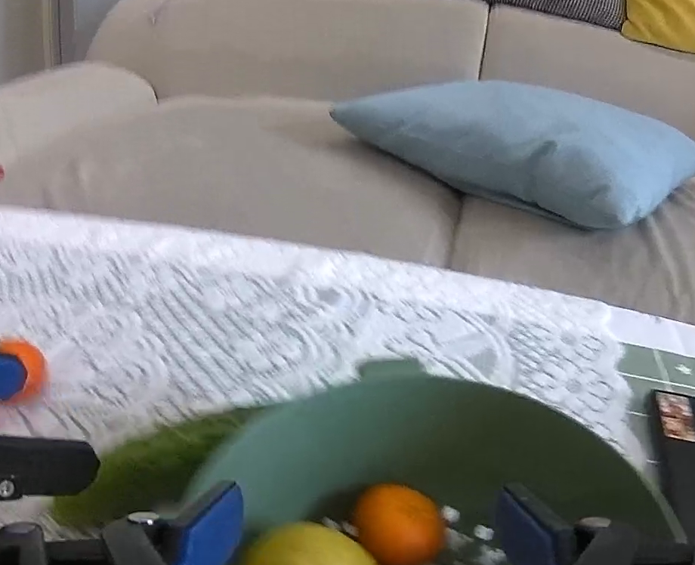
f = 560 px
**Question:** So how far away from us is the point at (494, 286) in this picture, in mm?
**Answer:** 517 millimeters

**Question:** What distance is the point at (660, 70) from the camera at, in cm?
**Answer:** 103.6 centimeters

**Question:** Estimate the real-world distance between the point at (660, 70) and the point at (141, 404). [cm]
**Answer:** 119.4 centimeters

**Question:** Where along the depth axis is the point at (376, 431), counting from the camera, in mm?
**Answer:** 264 millimeters

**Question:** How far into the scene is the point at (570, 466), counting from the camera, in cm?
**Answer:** 23.8 centimeters

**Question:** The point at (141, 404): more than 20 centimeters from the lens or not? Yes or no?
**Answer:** yes

